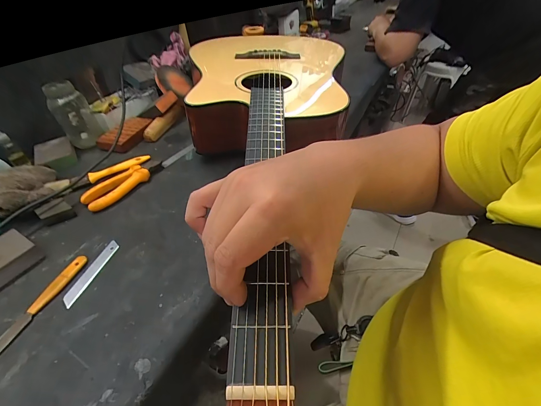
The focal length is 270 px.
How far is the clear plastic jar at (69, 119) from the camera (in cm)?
61.5
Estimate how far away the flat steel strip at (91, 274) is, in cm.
38.2
